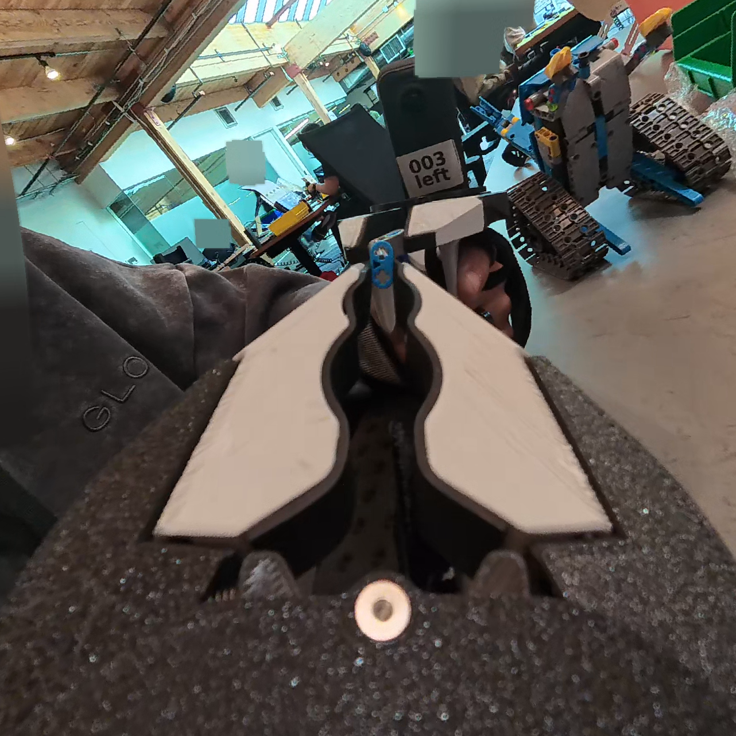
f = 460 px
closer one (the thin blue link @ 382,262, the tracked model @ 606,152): the thin blue link
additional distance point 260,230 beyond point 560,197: 3917 millimetres
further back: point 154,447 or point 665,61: point 665,61
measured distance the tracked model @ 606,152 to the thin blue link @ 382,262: 311 millimetres
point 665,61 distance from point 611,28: 501 millimetres
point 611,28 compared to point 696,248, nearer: point 696,248
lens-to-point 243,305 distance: 510 millimetres
